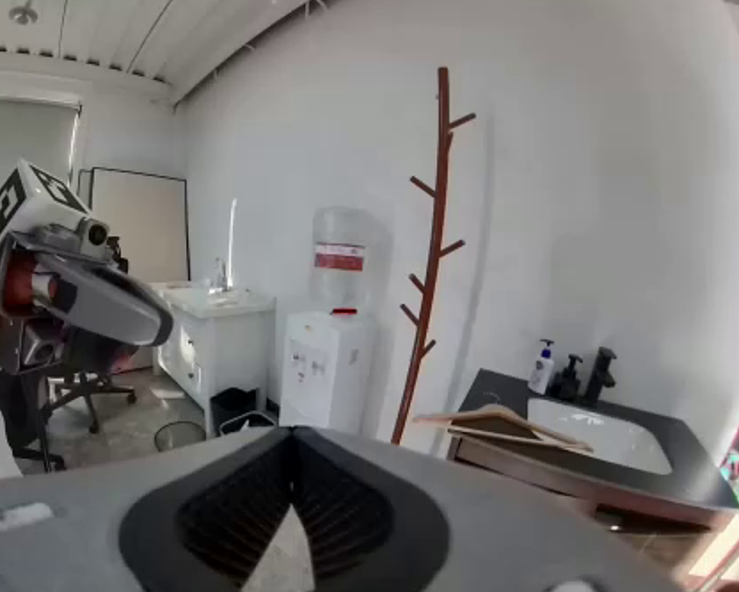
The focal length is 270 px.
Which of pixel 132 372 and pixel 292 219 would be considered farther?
pixel 132 372

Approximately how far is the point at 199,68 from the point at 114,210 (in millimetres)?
1549

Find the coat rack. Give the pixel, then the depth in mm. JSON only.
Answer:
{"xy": [436, 260], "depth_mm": 800}

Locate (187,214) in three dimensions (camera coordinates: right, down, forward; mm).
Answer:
(-1753, -827, 2155)

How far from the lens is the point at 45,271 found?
0.083 m

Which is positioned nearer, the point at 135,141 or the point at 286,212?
the point at 286,212

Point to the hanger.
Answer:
[505,424]

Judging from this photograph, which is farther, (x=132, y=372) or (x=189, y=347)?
(x=132, y=372)

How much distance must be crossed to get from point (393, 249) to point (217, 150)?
1817 mm

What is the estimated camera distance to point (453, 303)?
1.067 m

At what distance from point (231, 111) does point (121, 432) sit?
98.22 inches

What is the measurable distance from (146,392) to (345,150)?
213.0 cm

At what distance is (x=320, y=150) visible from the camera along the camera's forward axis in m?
1.321

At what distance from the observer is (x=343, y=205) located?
1282mm

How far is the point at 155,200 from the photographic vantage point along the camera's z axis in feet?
6.131

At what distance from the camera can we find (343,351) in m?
1.035

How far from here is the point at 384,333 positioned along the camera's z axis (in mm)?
1227

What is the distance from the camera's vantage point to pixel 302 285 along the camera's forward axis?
4.763ft

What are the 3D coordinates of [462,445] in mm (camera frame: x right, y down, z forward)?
(229, 340, 593)
